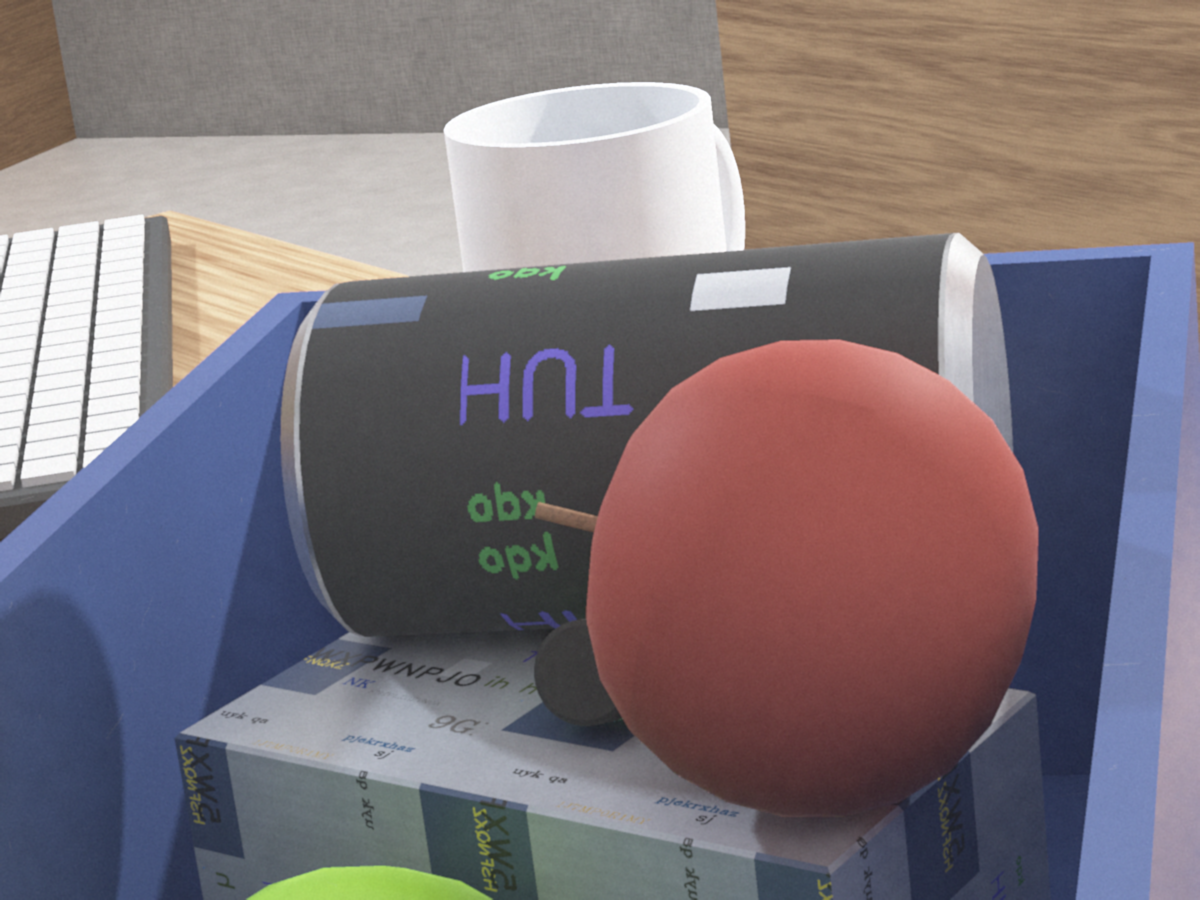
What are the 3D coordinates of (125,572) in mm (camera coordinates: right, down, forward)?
(-88, 23, 517)

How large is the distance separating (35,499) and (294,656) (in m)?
0.271

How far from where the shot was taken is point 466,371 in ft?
1.586

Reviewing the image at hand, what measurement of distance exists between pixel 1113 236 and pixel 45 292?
47.2cm

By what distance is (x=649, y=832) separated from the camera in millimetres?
435

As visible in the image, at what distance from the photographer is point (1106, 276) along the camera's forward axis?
575 millimetres

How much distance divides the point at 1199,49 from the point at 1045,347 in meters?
0.628

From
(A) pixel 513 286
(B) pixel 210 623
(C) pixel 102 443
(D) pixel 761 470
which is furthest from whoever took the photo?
(C) pixel 102 443

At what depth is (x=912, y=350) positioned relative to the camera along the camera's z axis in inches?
18.25

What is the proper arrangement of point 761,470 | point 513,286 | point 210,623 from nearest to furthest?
point 761,470
point 513,286
point 210,623

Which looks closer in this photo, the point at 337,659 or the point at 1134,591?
the point at 1134,591

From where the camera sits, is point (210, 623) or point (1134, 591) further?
point (210, 623)

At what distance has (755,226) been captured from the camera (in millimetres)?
1458

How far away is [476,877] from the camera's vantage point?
1.510ft

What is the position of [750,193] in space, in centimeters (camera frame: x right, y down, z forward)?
(7.8, -13.3, 145.3)

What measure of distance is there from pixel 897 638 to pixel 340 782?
0.390 feet

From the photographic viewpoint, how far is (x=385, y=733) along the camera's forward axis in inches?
18.97

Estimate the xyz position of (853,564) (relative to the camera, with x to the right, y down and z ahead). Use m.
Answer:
(0.036, 0.016, 0.393)

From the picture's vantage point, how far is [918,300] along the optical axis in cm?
46.8

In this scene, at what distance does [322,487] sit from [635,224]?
34.5cm

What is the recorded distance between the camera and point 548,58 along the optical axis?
465.3cm

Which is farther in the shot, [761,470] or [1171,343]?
[1171,343]
